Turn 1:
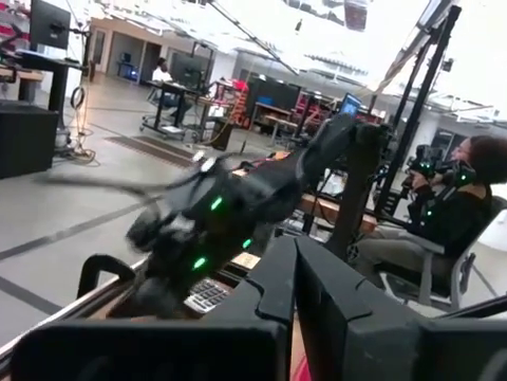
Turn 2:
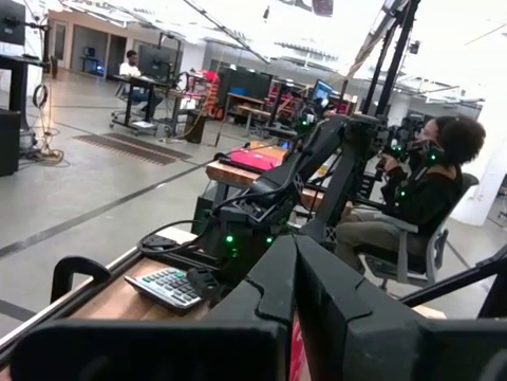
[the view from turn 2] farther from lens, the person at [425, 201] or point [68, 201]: point [68, 201]
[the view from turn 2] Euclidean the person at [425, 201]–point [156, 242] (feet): 4.2
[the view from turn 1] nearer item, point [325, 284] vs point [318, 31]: point [325, 284]
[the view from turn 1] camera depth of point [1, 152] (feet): 9.5
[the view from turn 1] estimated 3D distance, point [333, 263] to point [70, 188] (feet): 11.6
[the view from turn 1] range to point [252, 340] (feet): 0.1
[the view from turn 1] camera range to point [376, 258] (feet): 5.0
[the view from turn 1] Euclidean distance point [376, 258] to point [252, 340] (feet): 5.4
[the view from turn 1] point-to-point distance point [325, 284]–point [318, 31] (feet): 17.1
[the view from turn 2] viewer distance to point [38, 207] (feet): 9.1
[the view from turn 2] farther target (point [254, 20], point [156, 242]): point [254, 20]
